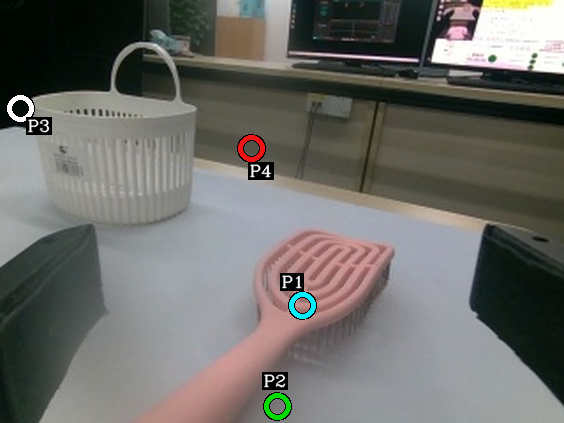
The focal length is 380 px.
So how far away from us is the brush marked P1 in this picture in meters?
0.216 m

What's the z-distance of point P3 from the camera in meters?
1.449 m

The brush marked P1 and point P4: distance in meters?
1.494 m

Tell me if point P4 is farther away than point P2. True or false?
True

